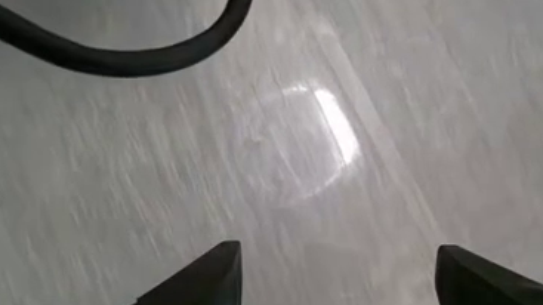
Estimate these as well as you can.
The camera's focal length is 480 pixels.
> please estimate depth for pixel (286, 116)
24.9 centimeters.
> Need depth of pixel (249, 304) from the camera.
23.2 centimeters.
> What's the 3D distance pixel (472, 154) to pixel (169, 21)?
17.5 centimeters.
> Report the depth value at pixel (93, 171).
24.3 centimeters.
> Could you check if pixel (88, 233) is closer to the camera than 10 centimeters? Reply YES or NO.
NO.
> Tell me the distance from the viewpoint to pixel (472, 154).
24.7 centimeters.
